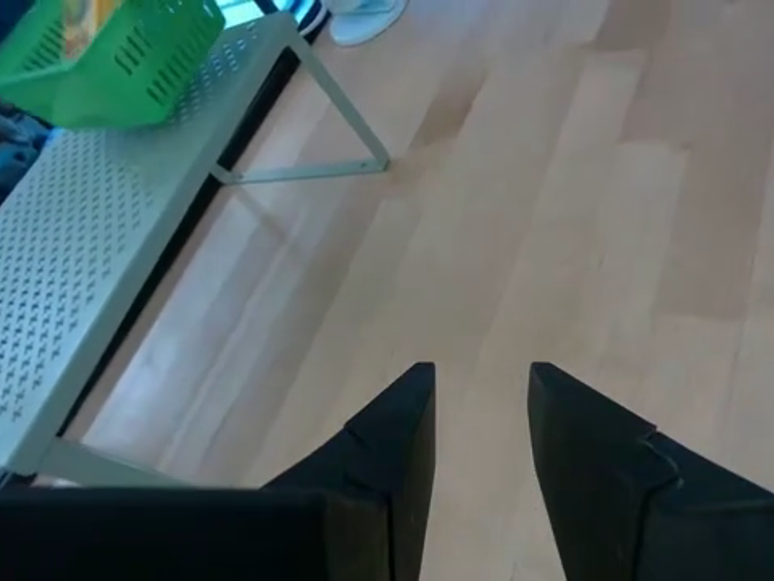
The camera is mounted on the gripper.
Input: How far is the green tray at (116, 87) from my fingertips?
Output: ~329 millimeters
